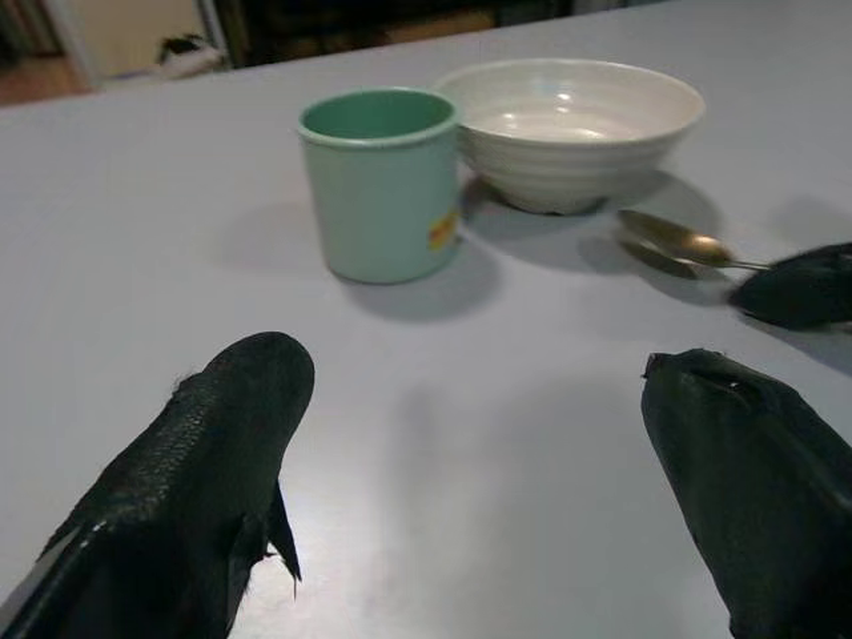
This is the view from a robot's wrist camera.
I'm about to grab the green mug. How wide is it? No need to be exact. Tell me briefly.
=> Just about 0.08 m.
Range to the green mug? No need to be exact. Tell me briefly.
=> 0.27 m from the camera.
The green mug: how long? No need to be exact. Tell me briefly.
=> Roughly 0.11 m at its longest.
